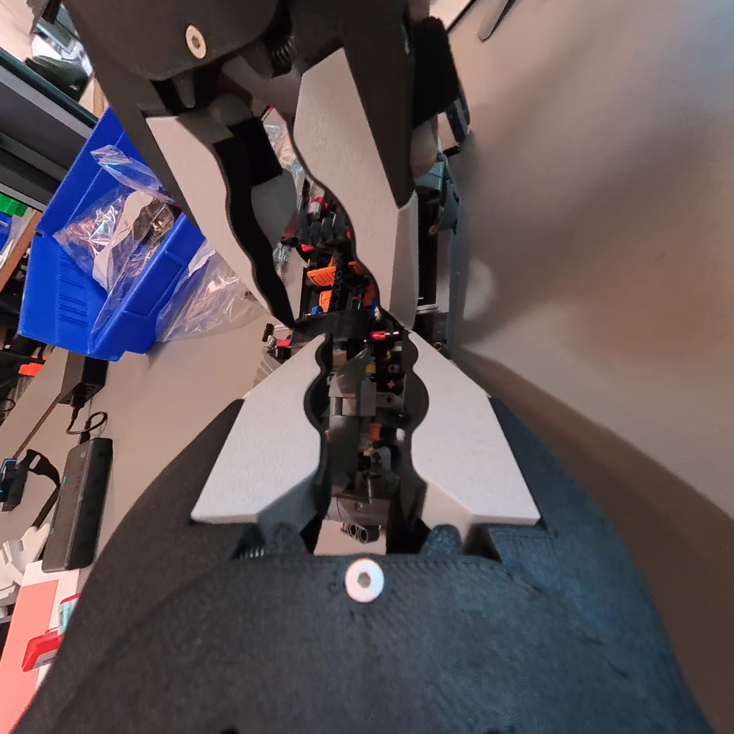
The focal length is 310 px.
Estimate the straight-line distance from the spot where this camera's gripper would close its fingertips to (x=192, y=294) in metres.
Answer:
0.255

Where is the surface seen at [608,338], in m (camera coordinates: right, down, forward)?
(0.106, -0.012, 0.135)

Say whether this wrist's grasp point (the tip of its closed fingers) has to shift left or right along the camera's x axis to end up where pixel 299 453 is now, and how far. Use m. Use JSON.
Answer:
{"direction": "left", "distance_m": 0.017}

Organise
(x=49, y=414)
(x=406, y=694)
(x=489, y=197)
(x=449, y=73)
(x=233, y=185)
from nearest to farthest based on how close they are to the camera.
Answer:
(x=406, y=694) < (x=449, y=73) < (x=233, y=185) < (x=489, y=197) < (x=49, y=414)

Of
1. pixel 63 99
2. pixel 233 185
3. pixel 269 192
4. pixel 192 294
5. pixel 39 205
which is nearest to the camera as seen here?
pixel 233 185

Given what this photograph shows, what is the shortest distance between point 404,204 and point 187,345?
30.7 centimetres

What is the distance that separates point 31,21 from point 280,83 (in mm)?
263

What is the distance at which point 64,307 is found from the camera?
0.347 metres

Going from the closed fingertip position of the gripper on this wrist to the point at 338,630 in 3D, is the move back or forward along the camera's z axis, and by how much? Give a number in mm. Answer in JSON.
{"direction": "back", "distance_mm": 108}

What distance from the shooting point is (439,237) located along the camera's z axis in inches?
6.81

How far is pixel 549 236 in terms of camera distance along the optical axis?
0.527 feet

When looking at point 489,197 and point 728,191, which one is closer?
point 728,191

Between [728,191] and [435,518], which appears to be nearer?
[435,518]

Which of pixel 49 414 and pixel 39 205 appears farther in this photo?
pixel 39 205

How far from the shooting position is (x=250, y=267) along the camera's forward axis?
0.461 feet

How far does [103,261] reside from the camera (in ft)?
1.294

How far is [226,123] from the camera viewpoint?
4.52 inches

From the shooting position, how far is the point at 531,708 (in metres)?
0.038

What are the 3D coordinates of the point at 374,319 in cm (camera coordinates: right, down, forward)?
(0.4, -2.5, 16.2)

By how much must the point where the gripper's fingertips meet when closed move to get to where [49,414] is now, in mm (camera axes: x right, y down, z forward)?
(-534, 96, 366)

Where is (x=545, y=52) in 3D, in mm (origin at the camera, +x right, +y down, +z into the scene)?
(112, -198, 194)

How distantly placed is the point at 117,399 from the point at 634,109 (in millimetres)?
530

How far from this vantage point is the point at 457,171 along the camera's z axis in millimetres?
205

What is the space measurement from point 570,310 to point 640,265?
0.105 ft

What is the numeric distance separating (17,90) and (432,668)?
2.442 ft

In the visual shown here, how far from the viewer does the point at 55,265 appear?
40.2cm

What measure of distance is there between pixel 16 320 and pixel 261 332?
0.758m
